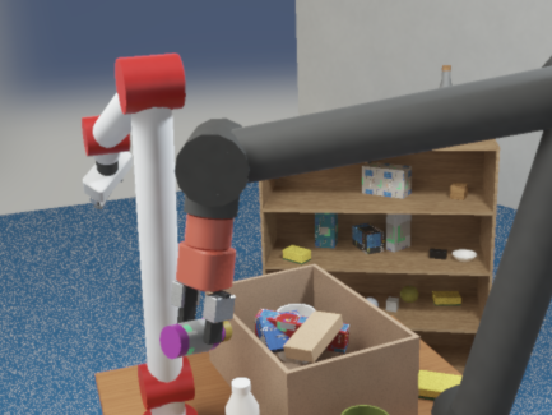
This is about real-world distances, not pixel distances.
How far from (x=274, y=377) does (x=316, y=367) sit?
0.08 metres

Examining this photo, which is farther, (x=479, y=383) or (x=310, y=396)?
(x=310, y=396)

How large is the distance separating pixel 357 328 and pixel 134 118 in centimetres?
67.6

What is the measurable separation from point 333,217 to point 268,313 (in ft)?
4.09

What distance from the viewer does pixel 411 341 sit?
4.183ft

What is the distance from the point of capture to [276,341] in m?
1.43

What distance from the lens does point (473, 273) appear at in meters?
2.46

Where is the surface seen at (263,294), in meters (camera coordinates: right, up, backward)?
(-0.028, -0.186, -1.560)

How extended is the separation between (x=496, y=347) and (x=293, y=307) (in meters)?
0.68

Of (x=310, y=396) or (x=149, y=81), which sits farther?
(x=310, y=396)

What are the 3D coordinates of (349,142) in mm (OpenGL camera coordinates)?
(90, 79, -884)

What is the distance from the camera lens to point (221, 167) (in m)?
0.90

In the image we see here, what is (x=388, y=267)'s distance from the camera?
8.295 ft

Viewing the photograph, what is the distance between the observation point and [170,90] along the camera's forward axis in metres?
1.01

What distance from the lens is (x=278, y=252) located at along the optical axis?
269.6 cm

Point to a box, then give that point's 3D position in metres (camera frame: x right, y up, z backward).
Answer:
(312,336), at (0.068, -0.238, -1.345)

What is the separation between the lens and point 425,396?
4.585ft
